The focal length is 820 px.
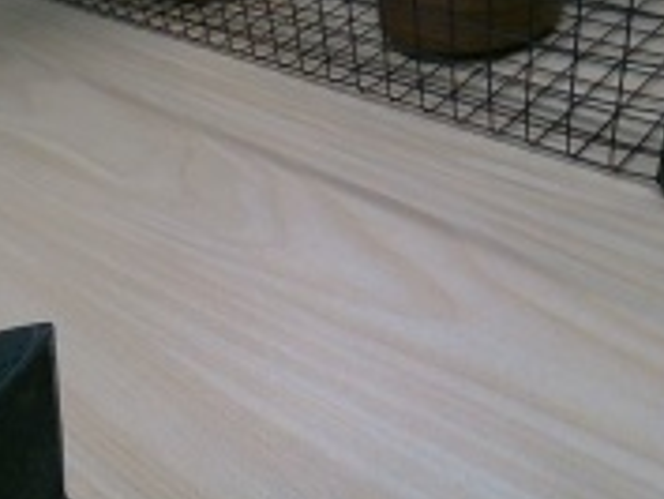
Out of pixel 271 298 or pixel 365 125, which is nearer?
pixel 271 298

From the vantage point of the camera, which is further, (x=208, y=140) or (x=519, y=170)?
(x=208, y=140)

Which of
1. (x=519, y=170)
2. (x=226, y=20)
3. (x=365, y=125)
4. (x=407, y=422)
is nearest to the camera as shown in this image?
(x=407, y=422)

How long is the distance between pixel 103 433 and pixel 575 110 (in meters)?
0.17

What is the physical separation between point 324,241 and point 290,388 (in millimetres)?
53

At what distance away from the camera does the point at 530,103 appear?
268mm

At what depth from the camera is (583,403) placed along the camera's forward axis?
6.92 inches

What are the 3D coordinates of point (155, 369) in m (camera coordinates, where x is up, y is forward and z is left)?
(-0.030, 0.201, 0.044)

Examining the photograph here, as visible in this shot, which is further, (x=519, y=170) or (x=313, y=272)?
(x=519, y=170)

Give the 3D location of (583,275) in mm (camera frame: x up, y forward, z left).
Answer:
(-7, 206, -63)

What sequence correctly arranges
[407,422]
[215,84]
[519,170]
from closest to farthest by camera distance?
1. [407,422]
2. [519,170]
3. [215,84]

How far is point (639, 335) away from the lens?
0.19 metres

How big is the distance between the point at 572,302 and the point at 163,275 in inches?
4.32

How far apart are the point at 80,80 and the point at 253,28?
0.240 ft

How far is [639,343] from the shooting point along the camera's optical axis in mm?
187

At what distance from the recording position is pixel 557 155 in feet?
0.81

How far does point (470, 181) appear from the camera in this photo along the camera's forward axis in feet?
0.79

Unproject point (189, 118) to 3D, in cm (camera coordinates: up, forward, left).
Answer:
(4.7, 29.4, 5.1)

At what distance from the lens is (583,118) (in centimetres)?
25.8

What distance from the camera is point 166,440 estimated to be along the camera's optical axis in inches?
7.20

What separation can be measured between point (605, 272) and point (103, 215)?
0.490 feet

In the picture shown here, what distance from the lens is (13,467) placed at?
81 mm
